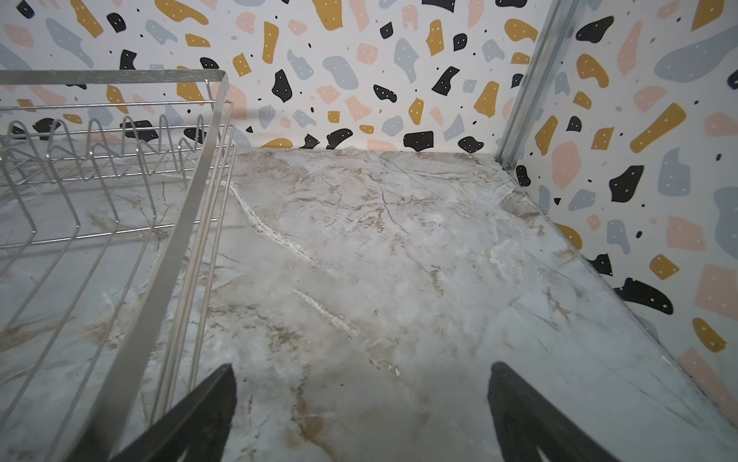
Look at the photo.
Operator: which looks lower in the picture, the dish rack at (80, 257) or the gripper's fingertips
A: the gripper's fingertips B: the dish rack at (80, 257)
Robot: A
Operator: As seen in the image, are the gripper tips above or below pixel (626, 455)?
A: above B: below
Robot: A
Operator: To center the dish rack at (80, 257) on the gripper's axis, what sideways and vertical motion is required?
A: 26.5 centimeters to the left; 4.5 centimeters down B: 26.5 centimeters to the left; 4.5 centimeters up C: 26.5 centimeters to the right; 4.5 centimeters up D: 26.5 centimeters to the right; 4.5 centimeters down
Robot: A
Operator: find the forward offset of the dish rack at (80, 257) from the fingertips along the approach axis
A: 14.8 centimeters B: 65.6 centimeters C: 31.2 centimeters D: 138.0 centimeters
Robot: A
